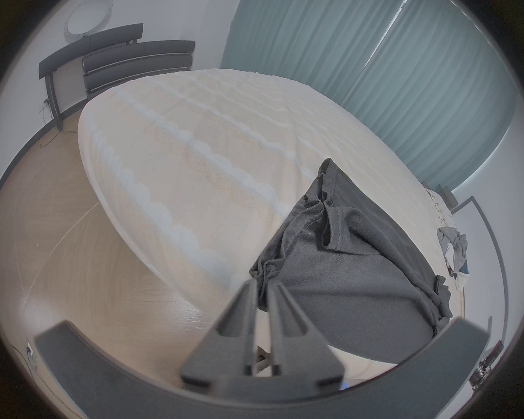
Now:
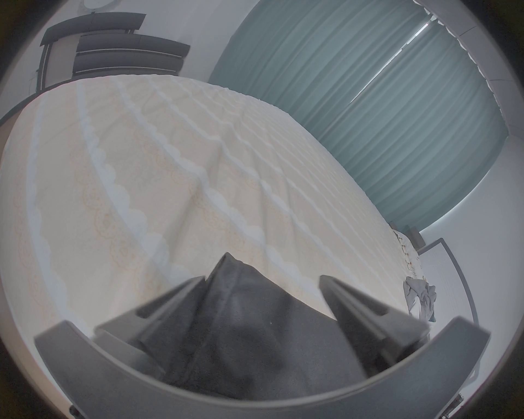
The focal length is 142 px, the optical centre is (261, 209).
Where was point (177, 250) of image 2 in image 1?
[299, 160]
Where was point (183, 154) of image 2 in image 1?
[273, 119]
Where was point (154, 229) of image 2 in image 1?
[285, 150]
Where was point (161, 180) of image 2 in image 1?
[274, 131]
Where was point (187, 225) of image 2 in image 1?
[298, 151]
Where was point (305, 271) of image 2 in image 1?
[359, 184]
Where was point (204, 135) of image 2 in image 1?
[275, 109]
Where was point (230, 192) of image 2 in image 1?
[307, 139]
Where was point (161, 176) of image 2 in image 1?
[272, 129]
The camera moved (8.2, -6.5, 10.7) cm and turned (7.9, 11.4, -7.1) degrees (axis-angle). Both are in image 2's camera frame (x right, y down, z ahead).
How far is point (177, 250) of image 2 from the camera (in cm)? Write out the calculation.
In image 1: (299, 160)
Lens distortion: too large to triangulate
Depth by eye ≈ 9.2 cm
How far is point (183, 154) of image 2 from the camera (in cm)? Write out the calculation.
In image 1: (273, 119)
Lens distortion: too large to triangulate
Depth by eye ≈ 14.3 cm
